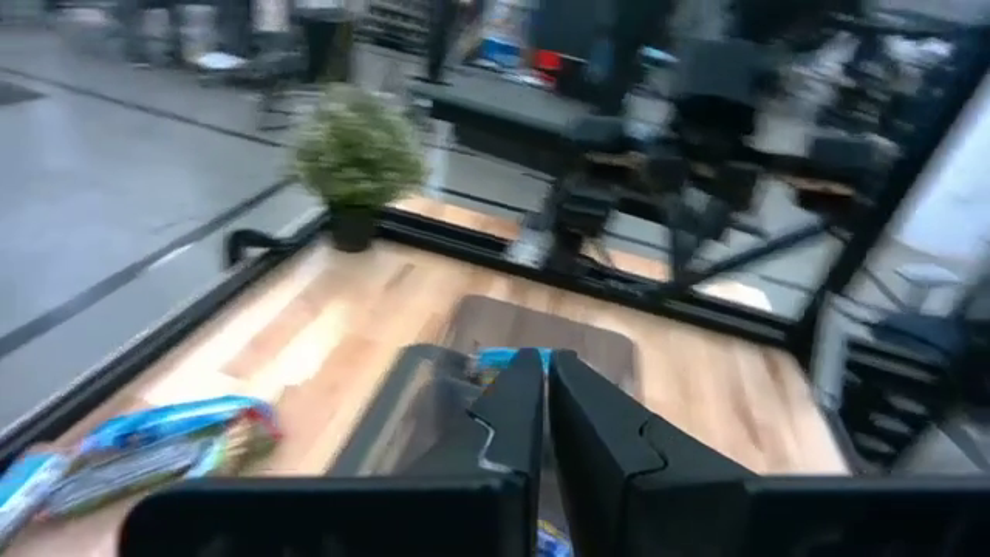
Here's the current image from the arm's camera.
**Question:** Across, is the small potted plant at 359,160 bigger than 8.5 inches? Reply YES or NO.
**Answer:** NO

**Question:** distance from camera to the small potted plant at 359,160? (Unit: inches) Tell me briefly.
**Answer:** The estimated depth of the small potted plant at 359,160 from the camera is 24.2 inches.

